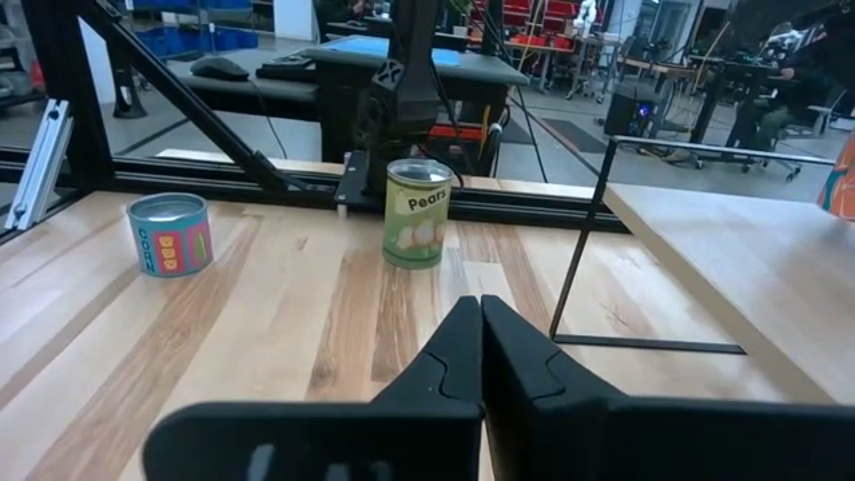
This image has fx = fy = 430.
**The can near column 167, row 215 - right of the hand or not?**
No.

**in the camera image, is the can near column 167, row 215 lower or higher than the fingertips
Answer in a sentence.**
The can near column 167, row 215 is higher in the camera image.

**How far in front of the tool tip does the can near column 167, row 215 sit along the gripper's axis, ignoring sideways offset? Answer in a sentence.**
The forward distance from the fingertips along the tool axis to the can near column 167, row 215 is 28.7cm.

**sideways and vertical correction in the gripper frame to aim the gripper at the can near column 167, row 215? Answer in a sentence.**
To center the can near column 167, row 215 on the tool axis, the gripper moves 25.9cm left and 6.2cm down.

